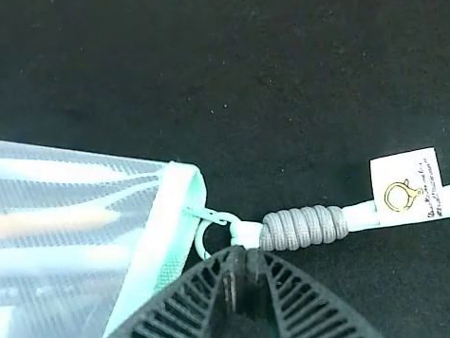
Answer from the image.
distance from the small white tag near [406, 180] to the teal pouch near [75, 234]:
14 centimetres.
sensor-to-teal pouch near [75, 234] distance:
18 centimetres.
